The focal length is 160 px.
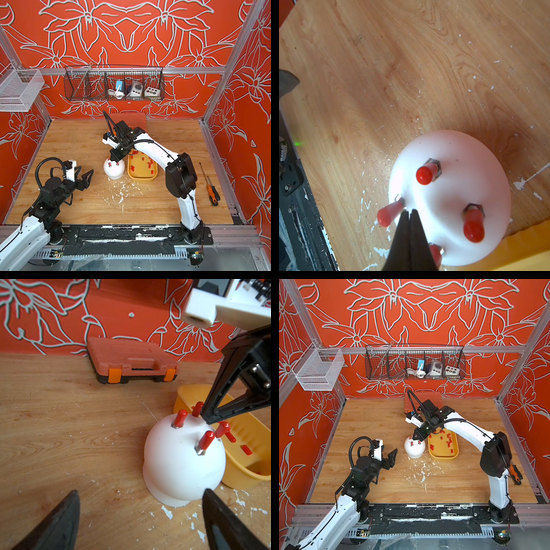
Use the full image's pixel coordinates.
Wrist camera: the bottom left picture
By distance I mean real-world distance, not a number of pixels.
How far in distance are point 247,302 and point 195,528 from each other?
0.265 meters

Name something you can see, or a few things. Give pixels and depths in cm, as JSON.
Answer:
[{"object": "small red tubular plastic sleeves", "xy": [179, 418], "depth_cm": 19.7}]

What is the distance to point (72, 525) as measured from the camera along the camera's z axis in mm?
89

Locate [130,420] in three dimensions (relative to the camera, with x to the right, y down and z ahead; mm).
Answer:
(-9, 13, 353)

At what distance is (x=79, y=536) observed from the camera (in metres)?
0.195

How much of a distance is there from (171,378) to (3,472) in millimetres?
452

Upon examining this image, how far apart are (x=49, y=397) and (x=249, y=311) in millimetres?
366

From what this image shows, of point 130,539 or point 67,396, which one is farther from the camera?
point 67,396

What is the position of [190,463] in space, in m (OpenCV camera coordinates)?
(0.066, 0.054, 0.186)

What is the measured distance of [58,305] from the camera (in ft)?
1.416

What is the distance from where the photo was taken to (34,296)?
1.321ft

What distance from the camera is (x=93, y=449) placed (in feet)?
0.926

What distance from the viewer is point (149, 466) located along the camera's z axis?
0.219m

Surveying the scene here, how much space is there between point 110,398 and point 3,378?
0.801 ft

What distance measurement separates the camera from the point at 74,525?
0.091 m

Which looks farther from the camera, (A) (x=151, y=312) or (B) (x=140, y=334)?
(B) (x=140, y=334)

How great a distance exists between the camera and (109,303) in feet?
1.570

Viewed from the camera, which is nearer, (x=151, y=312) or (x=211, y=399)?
(x=211, y=399)
